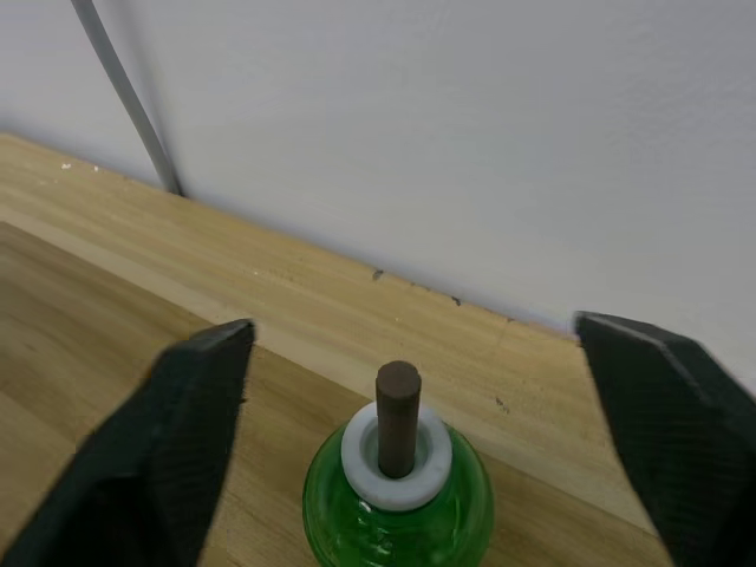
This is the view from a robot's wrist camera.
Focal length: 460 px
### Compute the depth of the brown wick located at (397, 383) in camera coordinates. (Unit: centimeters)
8.9 centimeters

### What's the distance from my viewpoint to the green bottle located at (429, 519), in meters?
0.097 meters

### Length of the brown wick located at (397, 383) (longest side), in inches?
1.0 inches

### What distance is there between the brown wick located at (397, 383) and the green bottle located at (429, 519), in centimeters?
3.2 centimeters

